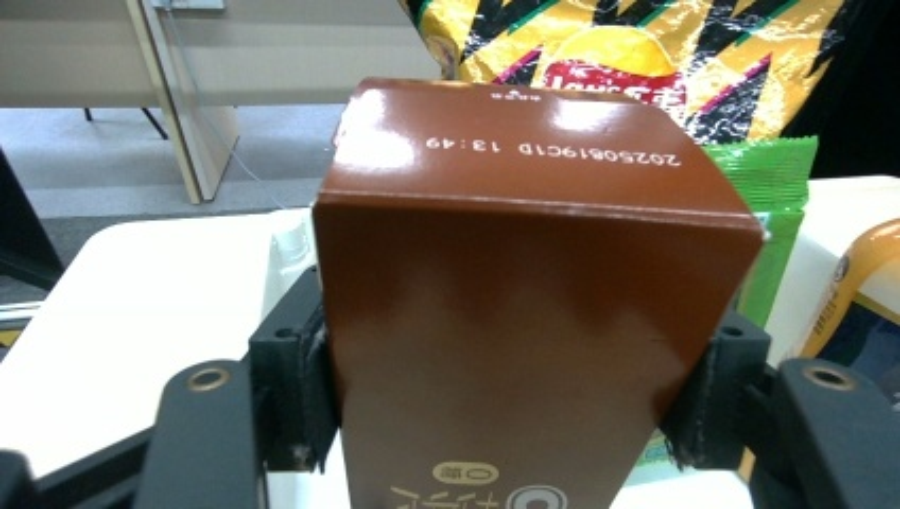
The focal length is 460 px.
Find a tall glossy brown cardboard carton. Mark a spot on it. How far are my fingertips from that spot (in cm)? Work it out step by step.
Where the fingertips would meet: pixel (488, 286), depth ≈ 11.4 cm
Tall glossy brown cardboard carton: pixel (531, 319), depth ≈ 6.3 cm
Ahead = object depth - fingertip depth = 6.3 - 11.4 = -5.1 cm
Right of the fingertips ≈ 0.2 cm
Down from the fingertips ≈ 0.1 cm
Total distance = √(ahead² + right² + down²) = √((-5.1)² + 0.2² + 0.1²) = 5.1 cm
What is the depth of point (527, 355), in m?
0.067
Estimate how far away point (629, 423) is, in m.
0.078
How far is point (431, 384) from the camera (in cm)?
7.2
